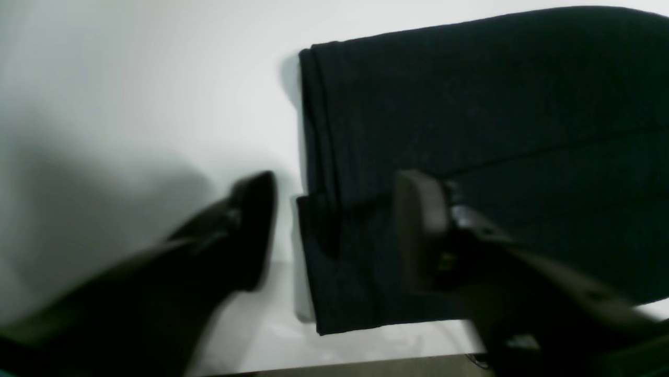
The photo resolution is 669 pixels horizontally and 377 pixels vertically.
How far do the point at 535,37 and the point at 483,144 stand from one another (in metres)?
0.075

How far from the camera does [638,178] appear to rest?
0.578ft

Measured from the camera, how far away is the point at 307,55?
7.73 inches

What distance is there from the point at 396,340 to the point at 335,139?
14.7 cm

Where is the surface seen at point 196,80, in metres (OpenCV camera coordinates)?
(-0.108, -0.083, 0.212)

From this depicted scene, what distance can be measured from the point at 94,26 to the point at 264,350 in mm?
287

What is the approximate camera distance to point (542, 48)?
0.182m

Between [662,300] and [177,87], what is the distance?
364 mm

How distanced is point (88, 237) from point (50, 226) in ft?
0.128

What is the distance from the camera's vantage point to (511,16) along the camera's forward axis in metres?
0.181

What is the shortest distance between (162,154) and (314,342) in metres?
0.184

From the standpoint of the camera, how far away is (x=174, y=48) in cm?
21.3

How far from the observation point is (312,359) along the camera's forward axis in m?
0.210

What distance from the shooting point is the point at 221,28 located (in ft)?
0.680

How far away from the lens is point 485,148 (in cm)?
18.7

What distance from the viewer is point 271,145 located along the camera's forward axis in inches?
8.12

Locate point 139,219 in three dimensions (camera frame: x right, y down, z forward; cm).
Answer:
(-16.0, 2.2, 22.5)

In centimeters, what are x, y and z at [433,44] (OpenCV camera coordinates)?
(6.2, -9.8, 18.9)
